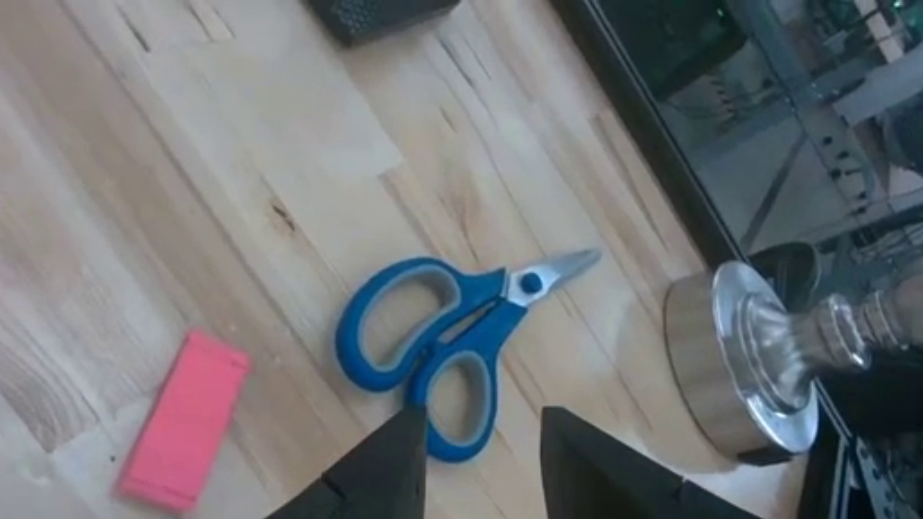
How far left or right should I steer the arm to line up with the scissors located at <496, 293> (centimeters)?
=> right 1.8
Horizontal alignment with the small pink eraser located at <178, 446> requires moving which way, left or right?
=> left
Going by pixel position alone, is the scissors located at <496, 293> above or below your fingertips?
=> above
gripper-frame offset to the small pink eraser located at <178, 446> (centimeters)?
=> left 7.8 / down 2.9 / forward 3.9
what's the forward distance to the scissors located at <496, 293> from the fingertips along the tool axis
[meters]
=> 0.147
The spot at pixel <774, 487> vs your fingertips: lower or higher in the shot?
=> lower
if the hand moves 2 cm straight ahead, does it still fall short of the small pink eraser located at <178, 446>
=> yes
